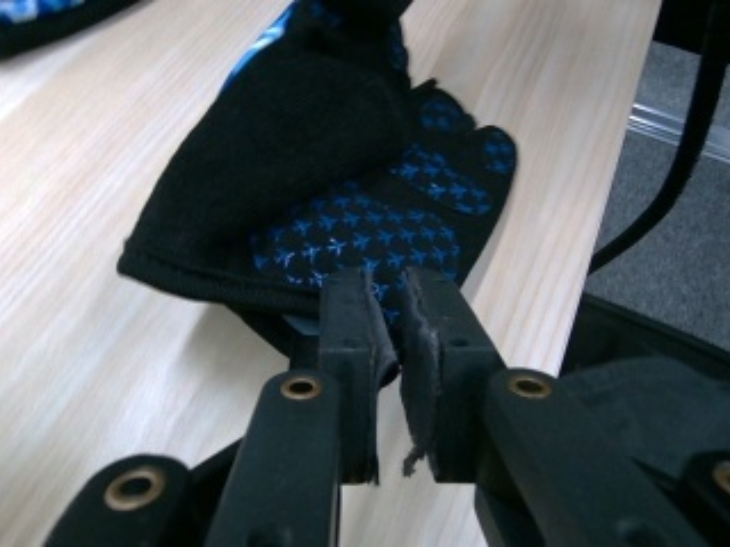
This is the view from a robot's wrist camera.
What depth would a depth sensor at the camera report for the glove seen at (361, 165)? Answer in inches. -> around 4.7 inches
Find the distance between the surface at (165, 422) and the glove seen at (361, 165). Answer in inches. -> around 3.1 inches
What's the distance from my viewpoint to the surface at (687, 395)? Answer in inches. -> around 8.9 inches
